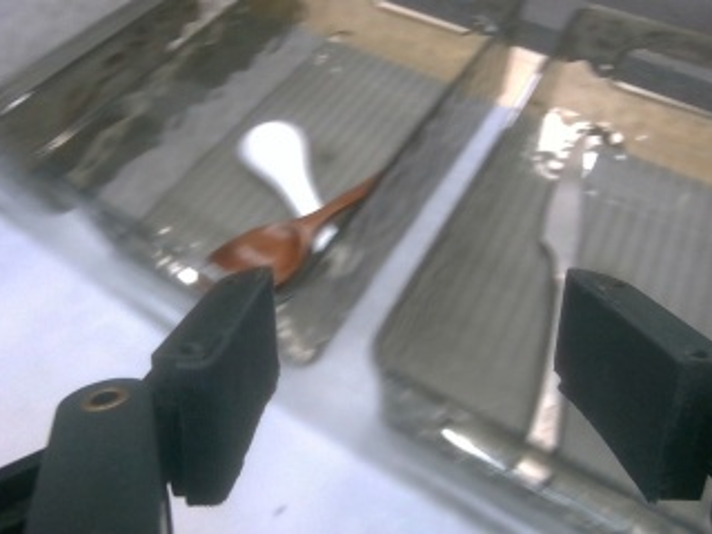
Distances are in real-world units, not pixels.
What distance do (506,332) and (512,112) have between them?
0.173 metres

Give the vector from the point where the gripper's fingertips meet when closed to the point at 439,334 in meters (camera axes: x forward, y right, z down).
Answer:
(0.147, 0.032, 0.030)

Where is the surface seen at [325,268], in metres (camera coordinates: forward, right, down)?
(0.207, -0.013, 0.000)

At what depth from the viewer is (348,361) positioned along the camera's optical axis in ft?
0.834

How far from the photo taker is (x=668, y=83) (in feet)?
0.952

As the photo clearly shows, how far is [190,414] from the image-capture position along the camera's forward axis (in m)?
0.067

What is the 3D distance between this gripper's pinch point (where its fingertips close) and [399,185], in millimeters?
140

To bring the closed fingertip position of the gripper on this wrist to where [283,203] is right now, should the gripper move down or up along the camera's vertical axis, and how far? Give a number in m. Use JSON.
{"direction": "up", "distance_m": 0.047}

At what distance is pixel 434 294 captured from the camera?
0.883 ft

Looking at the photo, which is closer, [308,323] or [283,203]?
[308,323]

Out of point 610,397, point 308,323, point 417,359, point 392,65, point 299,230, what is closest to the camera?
point 610,397

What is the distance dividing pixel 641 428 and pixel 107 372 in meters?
0.257

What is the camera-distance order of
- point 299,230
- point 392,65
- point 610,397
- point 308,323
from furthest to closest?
1. point 392,65
2. point 299,230
3. point 308,323
4. point 610,397

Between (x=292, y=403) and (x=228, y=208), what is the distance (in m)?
0.134

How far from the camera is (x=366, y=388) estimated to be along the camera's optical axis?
24.6cm

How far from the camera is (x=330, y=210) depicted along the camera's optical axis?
28.9 centimetres

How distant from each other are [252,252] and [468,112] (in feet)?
0.511

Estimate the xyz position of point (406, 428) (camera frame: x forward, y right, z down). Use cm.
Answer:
(22.5, 2.3, 7.5)

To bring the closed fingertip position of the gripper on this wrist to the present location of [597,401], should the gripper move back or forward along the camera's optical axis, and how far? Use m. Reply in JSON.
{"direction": "back", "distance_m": 0.027}

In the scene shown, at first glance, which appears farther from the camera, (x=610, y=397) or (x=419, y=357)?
(x=419, y=357)

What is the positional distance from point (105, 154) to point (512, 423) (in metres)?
0.295

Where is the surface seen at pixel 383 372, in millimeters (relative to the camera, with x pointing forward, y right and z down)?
(175, 10, 38)

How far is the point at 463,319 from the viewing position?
262 millimetres

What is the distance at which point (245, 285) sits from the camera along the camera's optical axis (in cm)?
9.1

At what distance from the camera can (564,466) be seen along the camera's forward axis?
0.155 m

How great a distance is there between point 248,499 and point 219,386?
18.1 centimetres

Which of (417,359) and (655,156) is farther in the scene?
(655,156)
